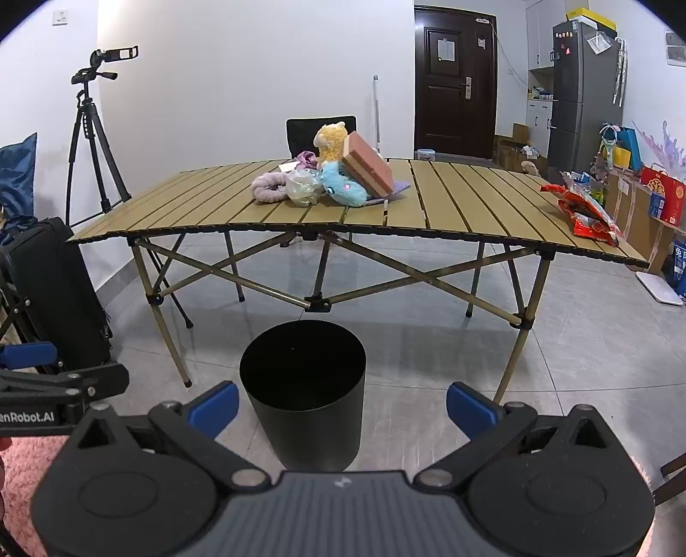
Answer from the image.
Prompt: depth from camera for pixel column 160, row 140
Response: 1928 mm

Prompt: dist pixel column 160, row 140 to pixel column 533, row 435?
Response: 2742 mm

Prompt: Report the point-to-point distance between pixel column 570, row 348 and pixel column 169, row 392.
Response: 1275 mm

Prompt: what is distance of pixel column 445, row 105 to the camera
Response: 3335 mm

Prompt: Depth to pixel column 604, row 331, please.
Response: 925 mm

Prompt: What distance is there between pixel column 356, row 317 and pixel column 445, row 105?
Response: 3718 mm

